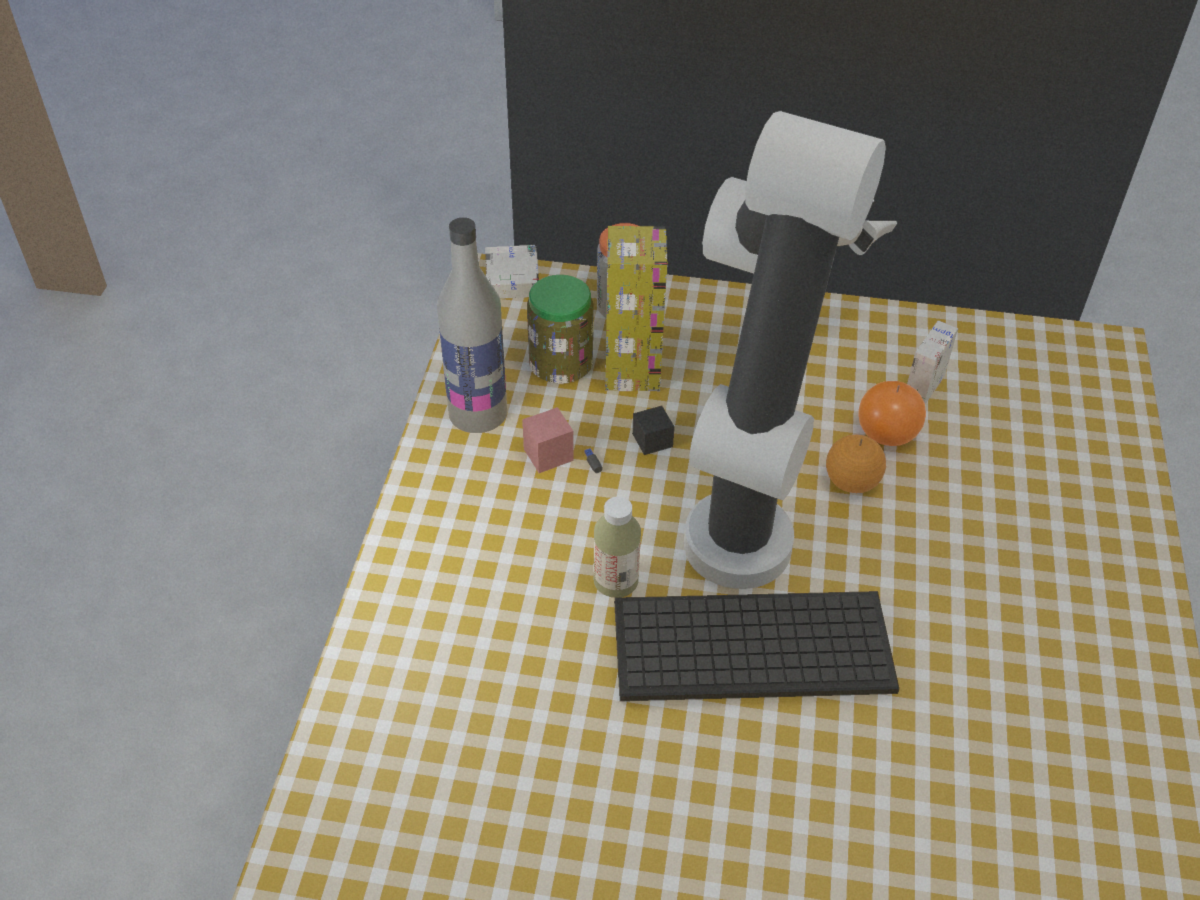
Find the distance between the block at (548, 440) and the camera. The camera is 1.60 m from the block at (548, 440).
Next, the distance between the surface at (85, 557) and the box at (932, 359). Roughly 1.55 m in a straight line.
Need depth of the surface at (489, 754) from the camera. Around 1.37 m.
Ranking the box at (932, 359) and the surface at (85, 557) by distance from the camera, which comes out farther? It would be the surface at (85, 557).
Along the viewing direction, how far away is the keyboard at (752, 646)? About 1.44 m.
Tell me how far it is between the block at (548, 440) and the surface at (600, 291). That's roughly 0.29 m.
